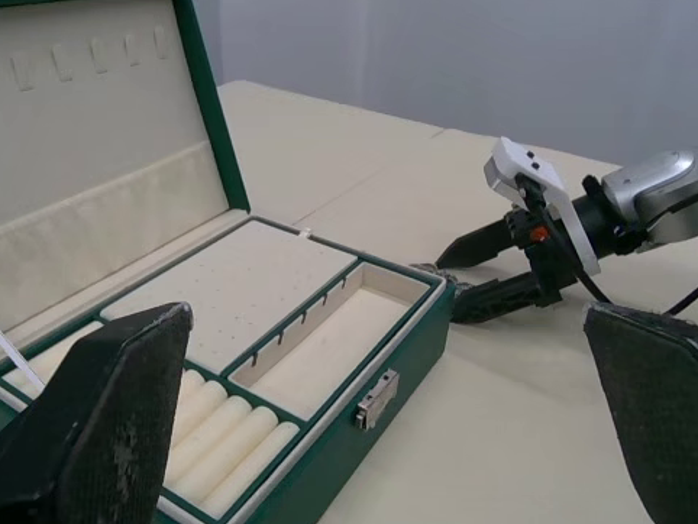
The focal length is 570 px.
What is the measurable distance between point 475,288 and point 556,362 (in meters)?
0.07

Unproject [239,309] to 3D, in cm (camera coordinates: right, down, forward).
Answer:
(-6.4, 2.8, 33.1)

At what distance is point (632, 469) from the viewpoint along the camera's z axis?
0.09m

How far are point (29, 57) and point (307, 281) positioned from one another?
0.20m

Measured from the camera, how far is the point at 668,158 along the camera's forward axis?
37.6 cm

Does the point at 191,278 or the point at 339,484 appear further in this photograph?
the point at 191,278

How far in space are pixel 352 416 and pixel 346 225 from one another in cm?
28.1

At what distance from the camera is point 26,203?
30.5 centimetres

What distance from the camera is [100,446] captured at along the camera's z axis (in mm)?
64

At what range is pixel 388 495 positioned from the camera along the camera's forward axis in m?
0.30

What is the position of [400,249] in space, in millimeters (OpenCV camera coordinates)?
(45, -10, 502)

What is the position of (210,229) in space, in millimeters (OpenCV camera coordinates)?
(-101, -23, 413)

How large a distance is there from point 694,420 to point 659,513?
0.02 m

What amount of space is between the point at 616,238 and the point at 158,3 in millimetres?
336

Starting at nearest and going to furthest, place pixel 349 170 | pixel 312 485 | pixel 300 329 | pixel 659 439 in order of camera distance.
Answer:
1. pixel 659 439
2. pixel 312 485
3. pixel 300 329
4. pixel 349 170

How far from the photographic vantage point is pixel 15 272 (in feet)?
1.00

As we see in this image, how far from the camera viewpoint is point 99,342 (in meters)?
0.08

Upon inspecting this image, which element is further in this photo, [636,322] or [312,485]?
[312,485]

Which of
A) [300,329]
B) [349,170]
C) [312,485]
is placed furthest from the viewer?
[349,170]

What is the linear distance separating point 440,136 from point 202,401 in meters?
0.58

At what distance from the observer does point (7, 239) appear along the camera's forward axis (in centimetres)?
29.8

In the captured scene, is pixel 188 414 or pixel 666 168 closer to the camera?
pixel 188 414

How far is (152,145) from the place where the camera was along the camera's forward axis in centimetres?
37.0
